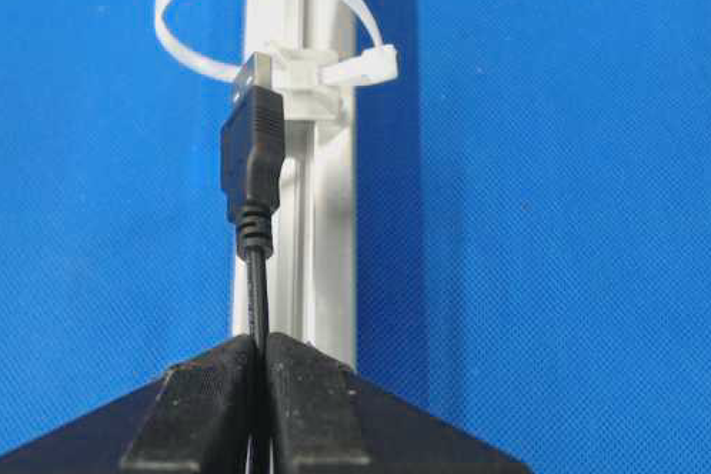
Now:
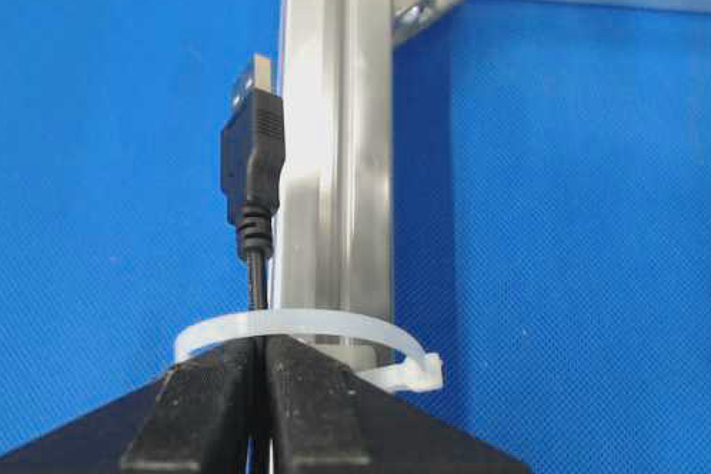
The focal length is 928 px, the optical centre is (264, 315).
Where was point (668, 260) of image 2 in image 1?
[613, 9]
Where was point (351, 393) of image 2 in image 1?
on the gripper
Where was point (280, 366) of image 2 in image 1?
on the gripper
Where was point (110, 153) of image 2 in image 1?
out of view
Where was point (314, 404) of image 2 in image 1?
on the gripper
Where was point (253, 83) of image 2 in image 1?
moved
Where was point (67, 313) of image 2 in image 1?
[61, 52]
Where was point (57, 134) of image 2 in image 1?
out of view
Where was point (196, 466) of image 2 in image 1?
on the gripper
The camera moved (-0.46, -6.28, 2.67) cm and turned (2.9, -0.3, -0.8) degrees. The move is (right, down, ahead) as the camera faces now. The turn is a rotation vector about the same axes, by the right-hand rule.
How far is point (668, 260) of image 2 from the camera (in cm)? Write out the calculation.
Same point in image 1: (613, 9)
Lens distortion: small
Without the rotation = (613, 9) rotated by (-2.9, 0.3, 0.8) degrees = (617, 65)
Shift in y = 65 - 260 = -195 px
Pixels from centre = 65 - 315 = -250 px
Depth = (focal length * move down - pixels from centre * move ahead) / shift = (928 * (-6.28) - (-250) * 2.67) / (-195) = (-5827.84 - (-667.5)) / (-195) = -5160.34 / (-195) = 26.5 cm
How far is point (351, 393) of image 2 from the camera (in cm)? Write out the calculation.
Same point in image 1: it moves with the camera, so can't triangulate
Depth by eye: about 11.9 cm
